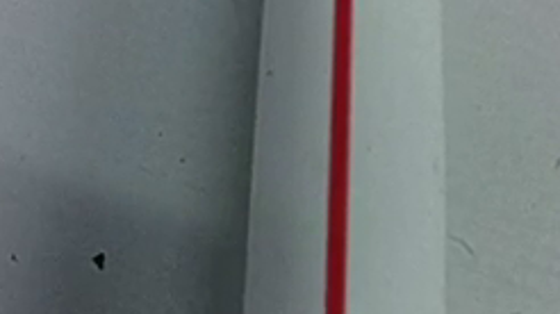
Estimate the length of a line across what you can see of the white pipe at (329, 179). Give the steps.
True span ~ 2.8 cm
Edge pixels: (253, 178), (442, 181)
Span in the image = sqrt((442 - 253)**2 + (181 - 178)**2) = 189 px
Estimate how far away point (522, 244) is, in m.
0.117
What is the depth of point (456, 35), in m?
0.129
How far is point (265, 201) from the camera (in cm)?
11.5
